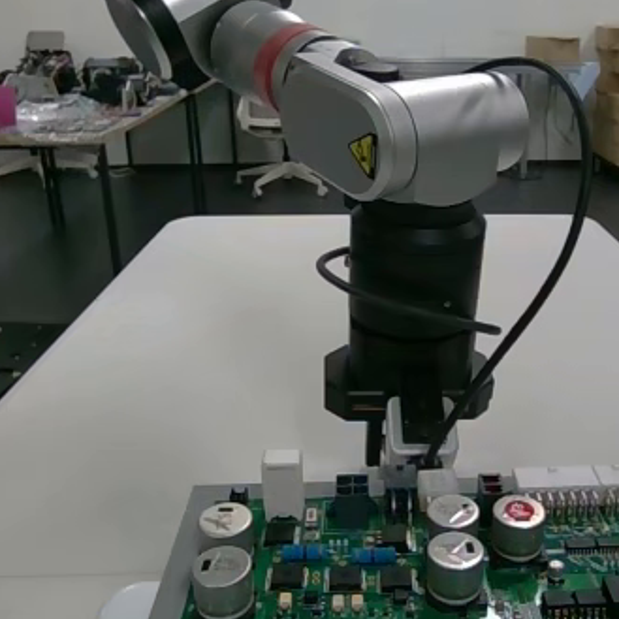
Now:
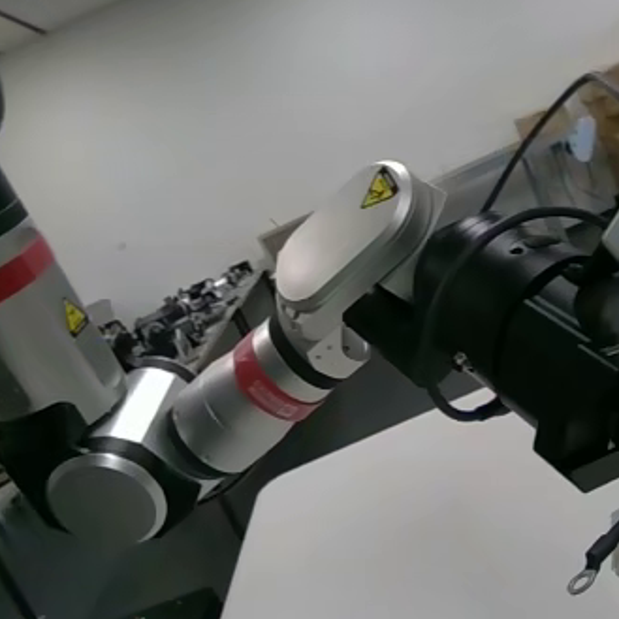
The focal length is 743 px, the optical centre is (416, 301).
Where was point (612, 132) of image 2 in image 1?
[610, 89]
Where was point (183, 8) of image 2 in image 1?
out of view
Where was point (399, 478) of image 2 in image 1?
[309, 249]
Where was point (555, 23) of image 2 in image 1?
out of view
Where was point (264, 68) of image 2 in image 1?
out of view
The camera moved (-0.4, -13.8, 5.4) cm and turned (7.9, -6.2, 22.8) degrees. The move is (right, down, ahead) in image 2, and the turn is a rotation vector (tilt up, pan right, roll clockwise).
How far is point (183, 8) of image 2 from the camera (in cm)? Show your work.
Same point in image 1: out of view, so can't triangulate
Depth ≈ 536.7 cm
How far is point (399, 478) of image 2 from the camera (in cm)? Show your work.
Same point in image 1: (309, 249)
Lens distortion: small
Corrected for the turn = (309, 249) rotated by (-7.9, 6.2, -22.8) degrees = (396, 379)
Disparity in y = 379 - 478 = -99 px
Pixels from centre = 379 - 301 = 78 px
Depth = (focal length × move down - pixels from centre × move ahead) / disparity = (743 × (-13.8) - 78 × 5.4) / (-99) = (-10253.4 - 421.2) / (-99) = -10674.6 / (-99) = 107.8 cm
